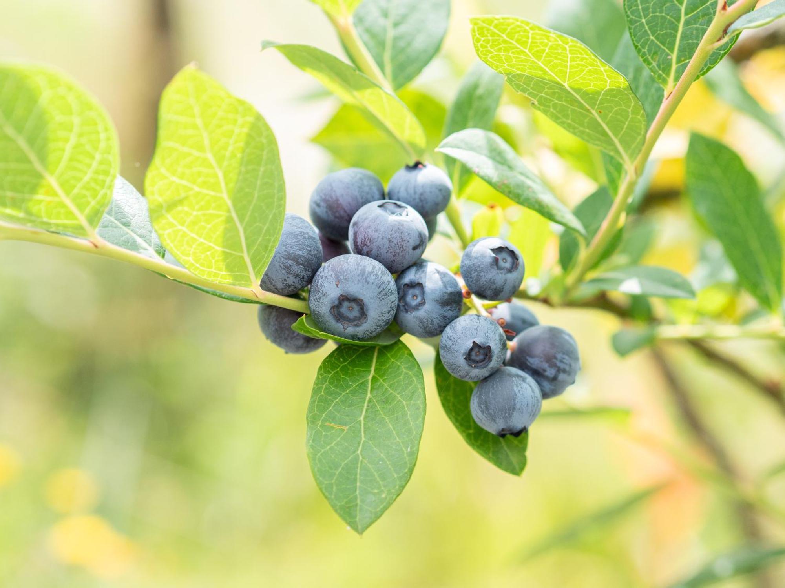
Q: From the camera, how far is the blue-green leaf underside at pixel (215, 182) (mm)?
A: approximately 148 mm
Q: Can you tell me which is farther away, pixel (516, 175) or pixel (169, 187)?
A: pixel (516, 175)
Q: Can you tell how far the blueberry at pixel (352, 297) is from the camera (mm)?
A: approximately 160 mm
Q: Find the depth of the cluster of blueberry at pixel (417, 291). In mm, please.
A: approximately 170 mm
